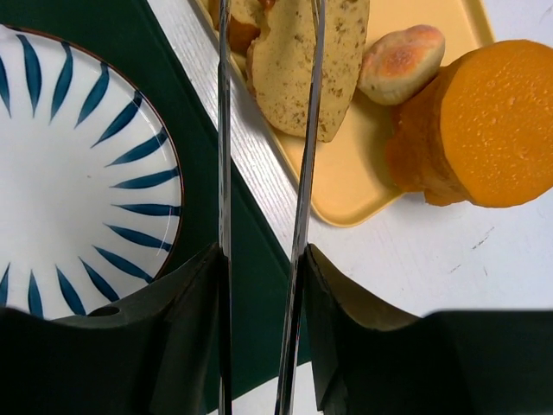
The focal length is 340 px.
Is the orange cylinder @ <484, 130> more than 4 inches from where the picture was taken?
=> yes
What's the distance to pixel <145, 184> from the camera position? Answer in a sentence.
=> Pixel <145, 184> is at a depth of 24.0 centimetres.
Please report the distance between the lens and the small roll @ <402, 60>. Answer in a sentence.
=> Along the camera's viewing axis, the small roll @ <402, 60> is 23.3 centimetres out.
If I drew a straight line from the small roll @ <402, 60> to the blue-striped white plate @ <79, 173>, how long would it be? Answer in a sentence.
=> A straight line from the small roll @ <402, 60> to the blue-striped white plate @ <79, 173> would be 23.6 centimetres long.
